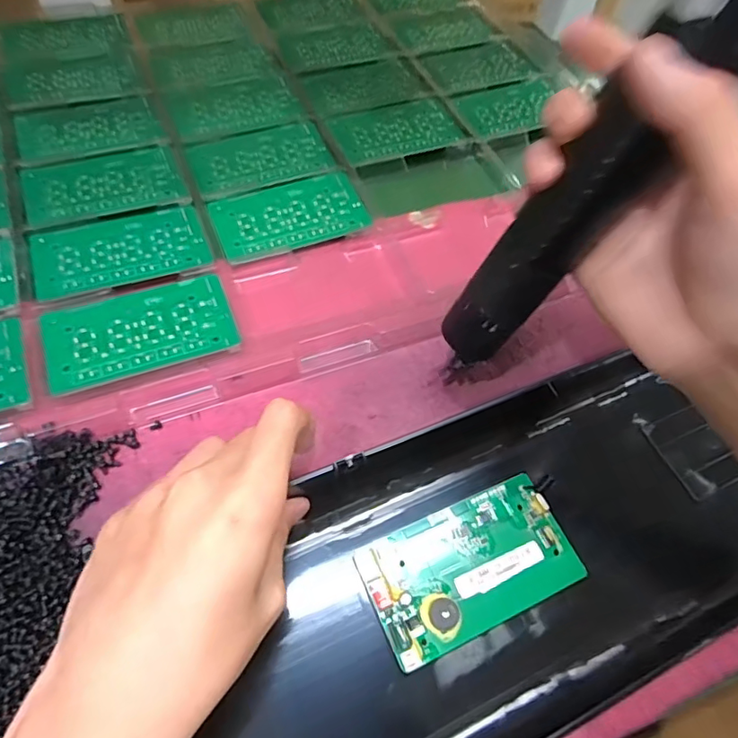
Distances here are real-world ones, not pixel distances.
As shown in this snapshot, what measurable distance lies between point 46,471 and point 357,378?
0.578ft

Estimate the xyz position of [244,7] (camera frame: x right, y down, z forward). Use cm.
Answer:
(-12.2, -35.5, 53.4)

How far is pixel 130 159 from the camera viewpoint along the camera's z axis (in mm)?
408

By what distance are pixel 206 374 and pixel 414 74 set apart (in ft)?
1.173

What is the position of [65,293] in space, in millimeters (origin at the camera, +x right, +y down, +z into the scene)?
(-187, -47, 334)

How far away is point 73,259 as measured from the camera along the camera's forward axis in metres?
0.347

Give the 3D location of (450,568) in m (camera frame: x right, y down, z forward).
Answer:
(0.041, 0.101, 0.275)

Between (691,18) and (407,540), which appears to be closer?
(691,18)

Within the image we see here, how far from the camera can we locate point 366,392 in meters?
0.332

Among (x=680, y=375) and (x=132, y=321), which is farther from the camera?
(x=132, y=321)

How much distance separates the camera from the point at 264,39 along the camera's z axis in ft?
1.680

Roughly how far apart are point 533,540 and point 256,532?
15.4 cm

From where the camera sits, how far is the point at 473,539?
0.283 meters

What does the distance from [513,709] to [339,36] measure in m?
0.563

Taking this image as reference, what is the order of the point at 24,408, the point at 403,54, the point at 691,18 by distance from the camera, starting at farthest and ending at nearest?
the point at 403,54, the point at 24,408, the point at 691,18

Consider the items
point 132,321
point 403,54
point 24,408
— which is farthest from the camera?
point 403,54

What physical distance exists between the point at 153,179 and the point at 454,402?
0.271 meters

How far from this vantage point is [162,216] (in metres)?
0.377

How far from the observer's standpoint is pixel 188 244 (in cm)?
36.7

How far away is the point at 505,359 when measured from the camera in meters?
0.356

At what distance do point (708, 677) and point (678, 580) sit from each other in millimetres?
65

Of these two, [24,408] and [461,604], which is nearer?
[461,604]

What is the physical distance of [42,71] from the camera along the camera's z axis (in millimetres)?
450
